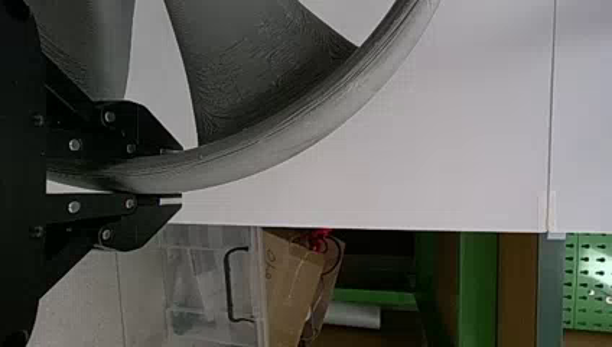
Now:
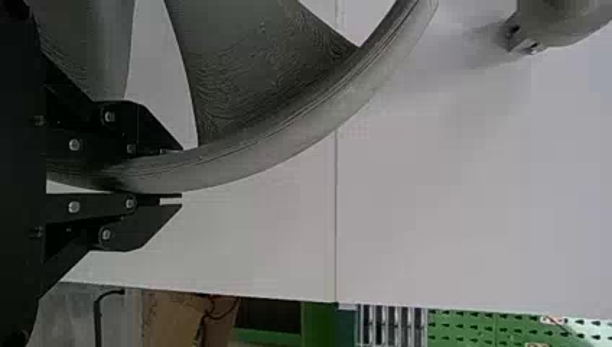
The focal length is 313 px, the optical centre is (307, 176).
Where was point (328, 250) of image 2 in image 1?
[541, 184]
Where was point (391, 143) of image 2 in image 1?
out of view
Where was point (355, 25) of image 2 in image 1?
out of view
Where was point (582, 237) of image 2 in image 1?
out of view
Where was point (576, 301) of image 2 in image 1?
out of view
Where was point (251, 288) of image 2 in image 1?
[460, 222]
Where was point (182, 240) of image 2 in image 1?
[388, 182]
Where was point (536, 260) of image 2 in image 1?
out of view
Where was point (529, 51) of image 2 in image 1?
out of view
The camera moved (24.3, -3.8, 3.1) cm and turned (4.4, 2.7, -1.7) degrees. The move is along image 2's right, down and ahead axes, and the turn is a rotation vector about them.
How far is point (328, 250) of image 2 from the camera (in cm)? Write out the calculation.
Match in image 1: (541, 184)
Lens distortion: small
Corrected for the turn = (541, 184) rotated by (-4.4, -2.7, 1.7) degrees = (519, 214)
Disparity in x = 519 - 328 = 191 px
Pixels from centre = 519 - 307 = 212 px
Depth = (focal length · move right - pixels from centre · move ahead) / disparity = (313 · 24.3 - 212 · 3.1) / 191 = (7605.9 - 657.2) / 191 = 6948.7 / 191 = 36.4 cm
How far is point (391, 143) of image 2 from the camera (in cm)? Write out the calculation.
Match in image 1: out of view, so can't triangulate
Estimated depth ≈ 34.3 cm
